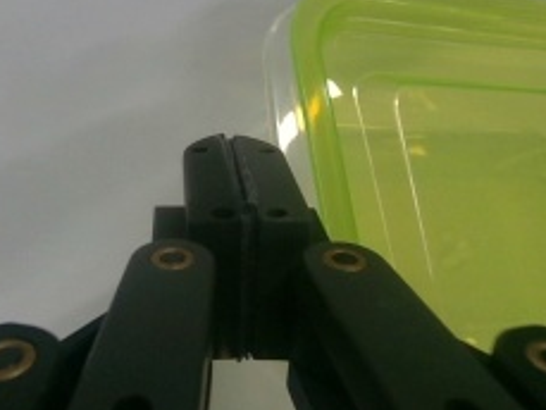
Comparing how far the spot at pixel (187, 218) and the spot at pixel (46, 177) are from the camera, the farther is the spot at pixel (46, 177).
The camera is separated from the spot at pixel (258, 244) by 0.09 m.
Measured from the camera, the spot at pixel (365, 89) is 0.18 m away.
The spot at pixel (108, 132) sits 0.14 m from the camera.
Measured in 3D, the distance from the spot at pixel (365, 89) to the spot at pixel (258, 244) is 0.11 m.
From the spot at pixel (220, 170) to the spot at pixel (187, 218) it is 0.02 m.
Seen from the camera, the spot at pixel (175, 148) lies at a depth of 0.15 m.
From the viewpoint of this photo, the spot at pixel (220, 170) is 0.10 m away.
